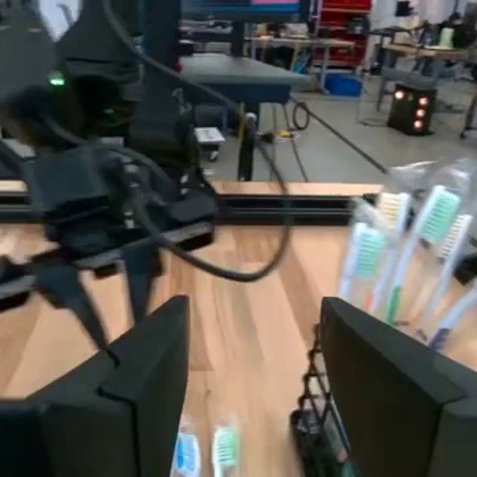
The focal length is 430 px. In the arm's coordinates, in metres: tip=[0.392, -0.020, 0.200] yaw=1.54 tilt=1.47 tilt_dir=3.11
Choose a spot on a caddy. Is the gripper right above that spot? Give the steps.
Caddy: pixel (322, 422)
Where the gripper would land: below the image
Error right in the image ≈ 0.071 m
Error up in the image ≈ 0.122 m
Image right, in the arm's axes = (cos(yaw), sin(yaw)) = (cos(1.54), sin(1.54)) = (0.031, 1.000)
Image up, in the arm's axes = (-sin(yaw), cos(yaw)) = (-1.000, 0.031)
Move = error right · image right + error up · image up = 0.071 · (0.031, 1.000) + 0.122 · (-1.000, 0.031) = (-0.120, 0.075) m
Goal = tip + move = (0.392, -0.020) + (-0.120, 0.075) = (0.272, 0.055) m
Distance to move = √((-0.120)² + 0.075²) = 0.142 m
Lined up (within 0.02 m)? 0.142 ≥ 0.02, so no
